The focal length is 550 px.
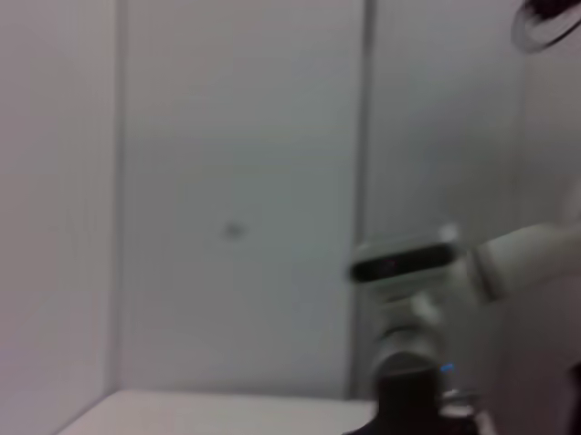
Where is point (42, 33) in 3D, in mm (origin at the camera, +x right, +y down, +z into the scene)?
(-326, -243, 738)

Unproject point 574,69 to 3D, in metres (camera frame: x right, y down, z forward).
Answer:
(0.417, -0.218, 0.831)

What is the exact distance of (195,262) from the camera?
0.89 meters

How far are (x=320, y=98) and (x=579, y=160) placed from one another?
39.4 centimetres

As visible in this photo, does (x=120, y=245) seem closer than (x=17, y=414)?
No

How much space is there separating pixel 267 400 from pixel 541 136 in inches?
22.63

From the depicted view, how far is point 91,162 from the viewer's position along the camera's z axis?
86.3cm

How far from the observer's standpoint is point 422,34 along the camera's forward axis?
2.772 ft

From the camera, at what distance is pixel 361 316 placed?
34.29 inches

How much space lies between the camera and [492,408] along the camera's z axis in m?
0.87

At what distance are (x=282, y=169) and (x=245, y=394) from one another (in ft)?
1.19

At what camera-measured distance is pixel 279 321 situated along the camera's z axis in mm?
875

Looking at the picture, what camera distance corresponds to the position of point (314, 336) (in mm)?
872

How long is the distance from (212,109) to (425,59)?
33.4 centimetres

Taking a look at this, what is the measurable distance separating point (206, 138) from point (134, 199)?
0.15 meters

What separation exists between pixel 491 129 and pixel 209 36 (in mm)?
453

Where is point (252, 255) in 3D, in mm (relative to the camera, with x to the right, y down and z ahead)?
(-60, 61, 878)

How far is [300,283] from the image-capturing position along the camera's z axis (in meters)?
0.87

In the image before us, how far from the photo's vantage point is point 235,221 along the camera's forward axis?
0.88 m
